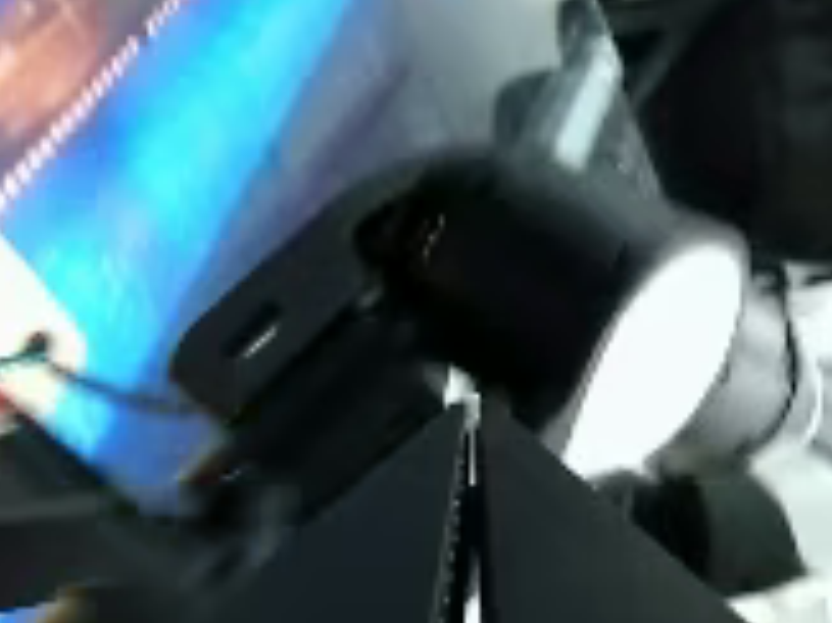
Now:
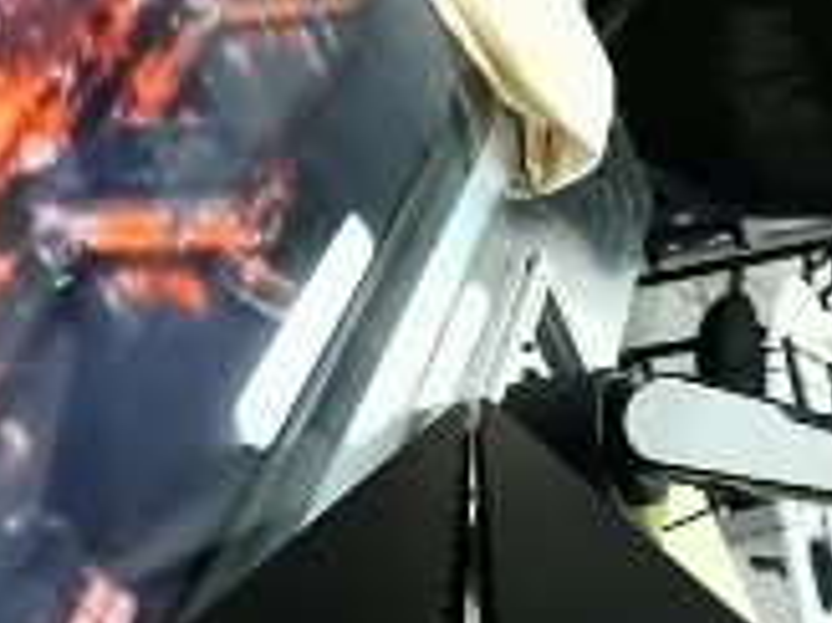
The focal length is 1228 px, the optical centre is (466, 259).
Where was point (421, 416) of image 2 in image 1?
hidden
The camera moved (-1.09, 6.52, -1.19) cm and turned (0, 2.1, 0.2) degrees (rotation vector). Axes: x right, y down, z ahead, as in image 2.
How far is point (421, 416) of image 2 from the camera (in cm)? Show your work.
Same point in image 1: hidden, so can't triangulate
Depth ~ 74.5 cm
